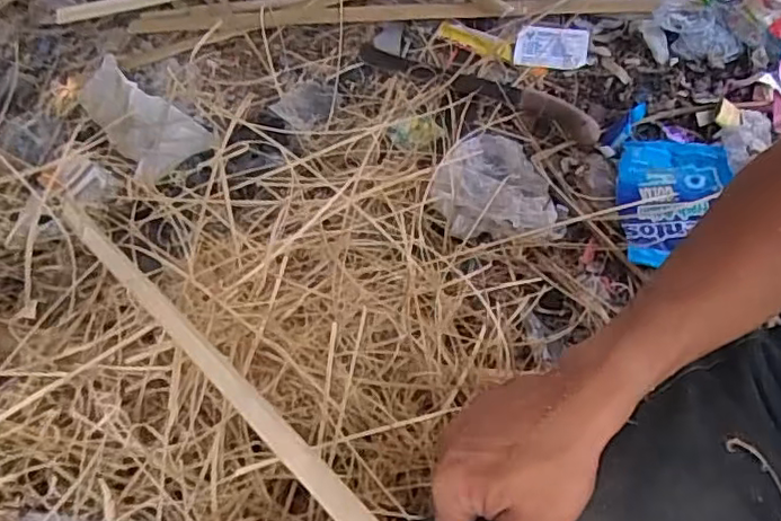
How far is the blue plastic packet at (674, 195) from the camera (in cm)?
83.1
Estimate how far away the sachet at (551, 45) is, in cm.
101.0
